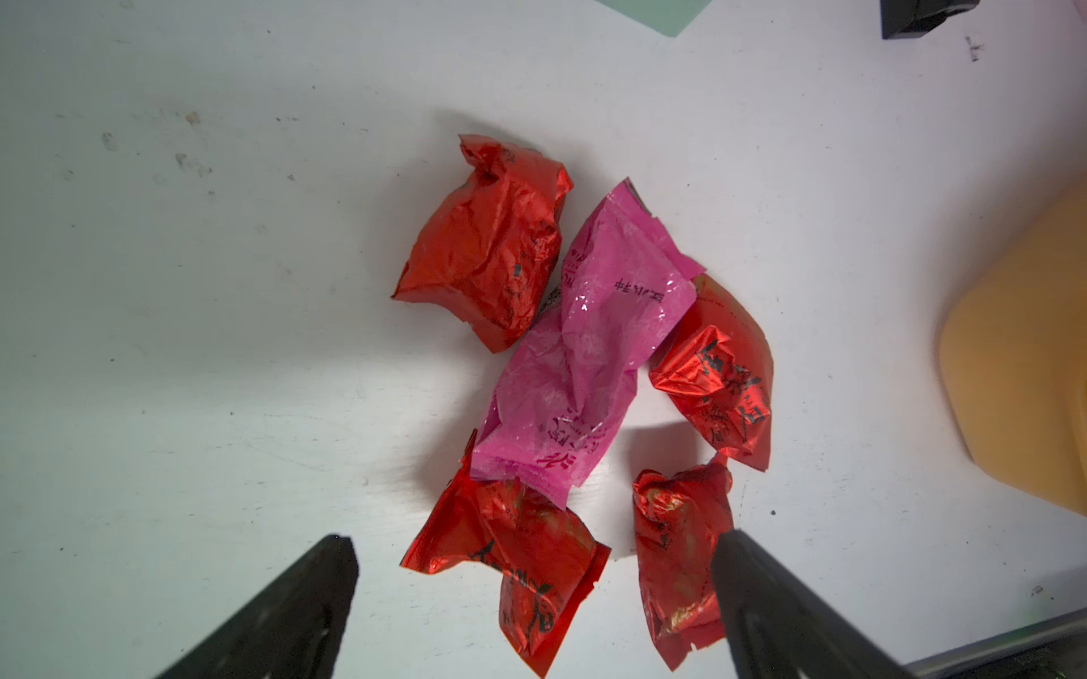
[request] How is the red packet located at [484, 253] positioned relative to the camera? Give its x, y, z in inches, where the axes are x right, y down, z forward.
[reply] (-0.8, -1.1, 5.5)
